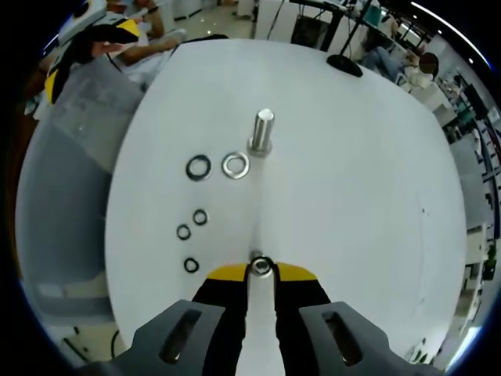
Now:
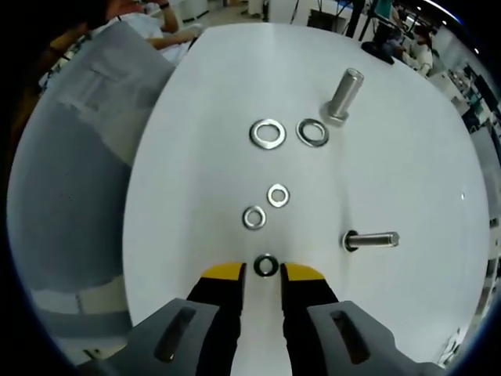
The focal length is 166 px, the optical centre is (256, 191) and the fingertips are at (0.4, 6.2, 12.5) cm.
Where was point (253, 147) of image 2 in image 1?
[187, 179]
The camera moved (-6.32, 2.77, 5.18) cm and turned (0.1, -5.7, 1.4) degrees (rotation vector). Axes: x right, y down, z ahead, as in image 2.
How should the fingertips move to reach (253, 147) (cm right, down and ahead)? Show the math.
Match in image 1: (187, 179)
Lens distortion: too large to triangulate
Depth by eye: about 14.9 cm
Right of the camera = (x - centre x) * depth / focal length = (253 - 256) * 14.9 / 166 = -0.3 cm
Down from the camera = (y - centre y) * depth / focal length = (147 - 191) * 14.9 / 166 = -3.9 cm
From the fingertips = (right, down, depth) - fingertips = (-0.3, -3.9, 14.9) - (0.4, 6.2, 12.5) = (-0.7, -10.1, 2.4) cm
Would closing now pinch that exact spot? no
